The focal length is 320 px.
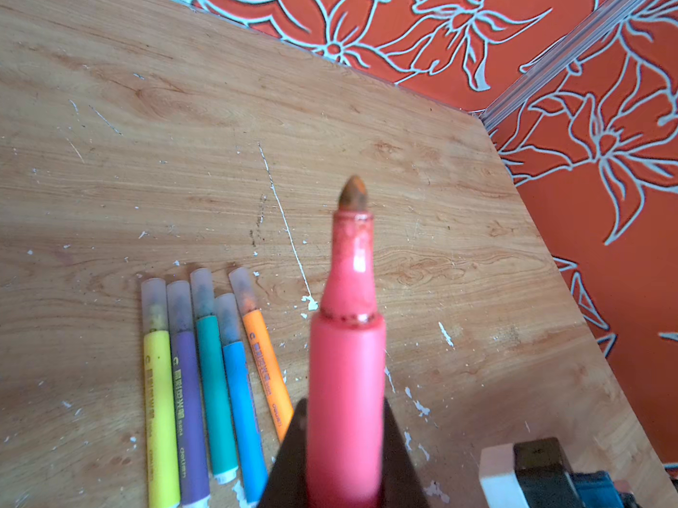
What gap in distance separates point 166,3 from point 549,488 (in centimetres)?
53.4

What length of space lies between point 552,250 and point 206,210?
0.71 metres

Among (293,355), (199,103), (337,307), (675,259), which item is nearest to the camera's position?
(337,307)

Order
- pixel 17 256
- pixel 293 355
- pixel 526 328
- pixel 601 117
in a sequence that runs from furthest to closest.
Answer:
pixel 601 117 > pixel 526 328 > pixel 293 355 > pixel 17 256

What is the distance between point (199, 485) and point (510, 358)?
0.38 metres

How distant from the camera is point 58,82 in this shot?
0.853ft

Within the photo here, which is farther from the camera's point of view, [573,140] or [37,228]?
[573,140]

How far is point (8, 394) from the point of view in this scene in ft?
0.60

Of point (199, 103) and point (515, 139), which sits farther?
point (515, 139)

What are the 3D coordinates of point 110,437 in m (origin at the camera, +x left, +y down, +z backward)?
(0.136, 0.101, -0.199)

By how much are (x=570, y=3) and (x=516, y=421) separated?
66.9 cm

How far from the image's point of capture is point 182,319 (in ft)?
0.76

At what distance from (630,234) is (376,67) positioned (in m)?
0.55

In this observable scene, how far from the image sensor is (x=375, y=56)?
554mm

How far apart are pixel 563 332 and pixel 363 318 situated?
0.59m

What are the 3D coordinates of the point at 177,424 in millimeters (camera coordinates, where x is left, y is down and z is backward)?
(102, 100, -211)

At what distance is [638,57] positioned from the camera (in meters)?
0.57

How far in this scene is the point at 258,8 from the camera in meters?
0.43

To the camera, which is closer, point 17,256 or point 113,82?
point 17,256

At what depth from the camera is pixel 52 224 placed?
0.22 m

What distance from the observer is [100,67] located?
286mm

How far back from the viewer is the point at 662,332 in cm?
57.5

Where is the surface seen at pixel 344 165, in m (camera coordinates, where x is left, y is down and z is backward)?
(-0.007, -0.107, -0.412)
